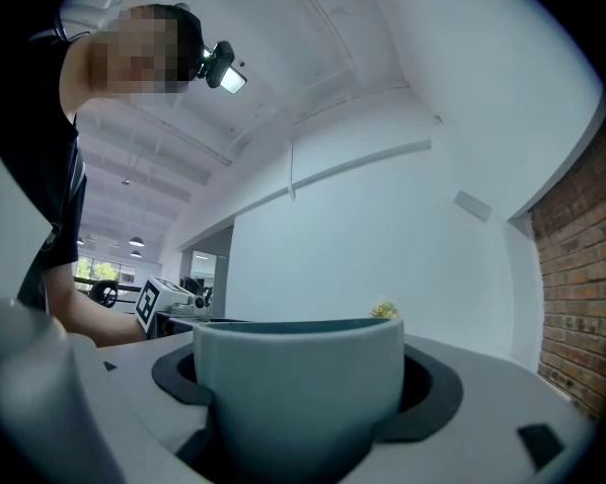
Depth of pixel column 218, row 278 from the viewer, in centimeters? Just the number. 459.4
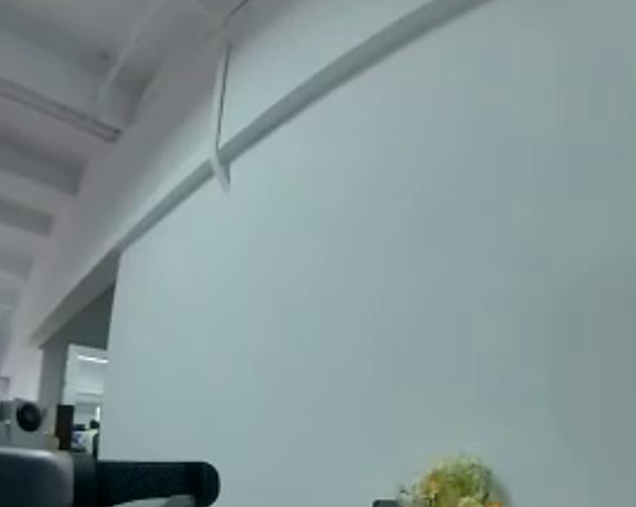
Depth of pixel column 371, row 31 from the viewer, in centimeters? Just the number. 99.2
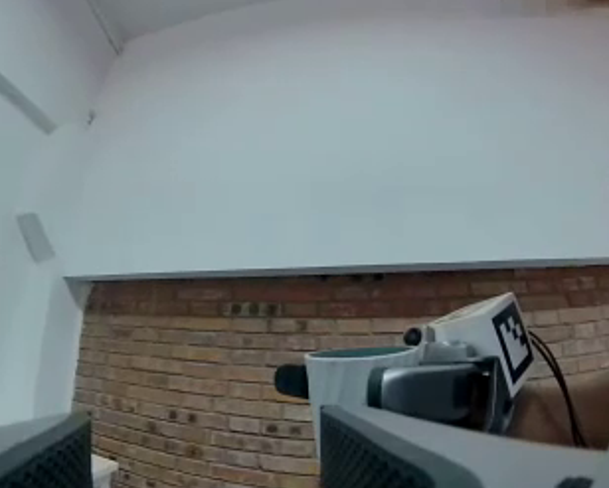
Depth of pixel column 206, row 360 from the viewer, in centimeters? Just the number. 97.9
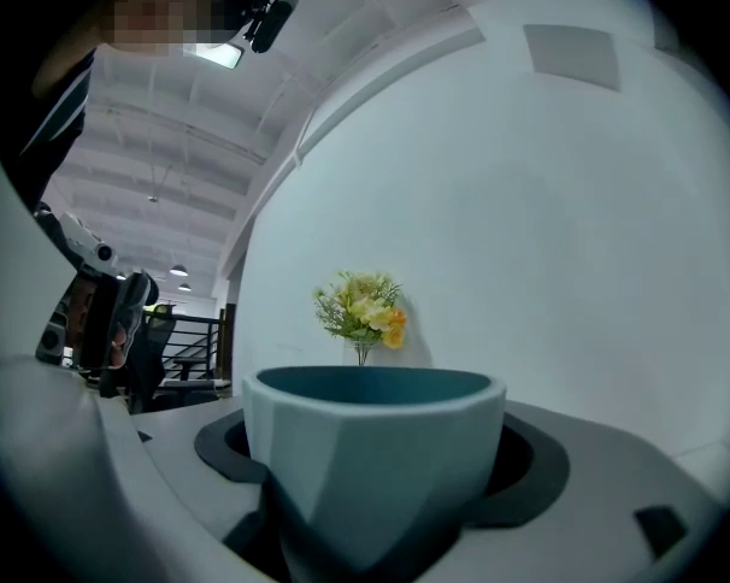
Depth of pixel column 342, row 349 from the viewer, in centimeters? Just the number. 44.6
